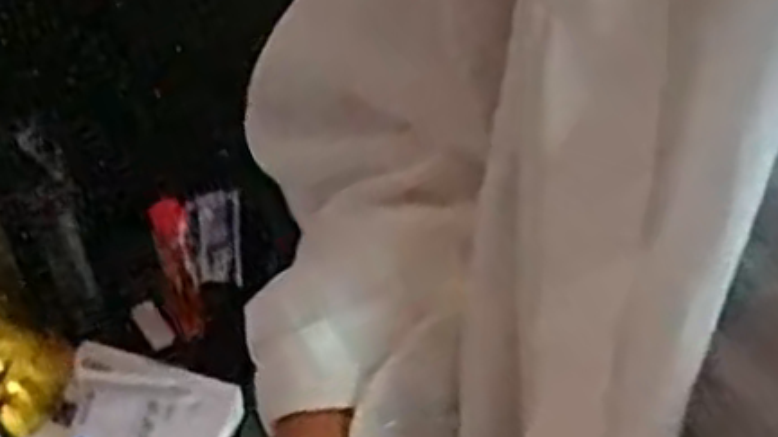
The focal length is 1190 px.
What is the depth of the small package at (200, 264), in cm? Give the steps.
Edges: (165, 196), (197, 339)
Real span: about 10.4 cm
Apparent span = sqrt((197 - 165)^2 + (339 - 196)^2) = 147 px
Distance = focal length * real span / apparent span = 1190 * 10.4 / 147 = 84.2 cm
